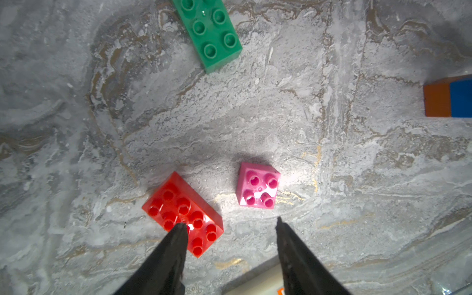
Operator: Camera's-eye view: which sideways move, left or right, would risk hitting the red brick at column 179, row 206?
Robot: left
Operator: Were the photo printed and hung upside down on a wall, which of the red brick at column 179, row 206 or the green brick at column 212, row 33 would be seen nearer the ceiling?
Robot: the red brick
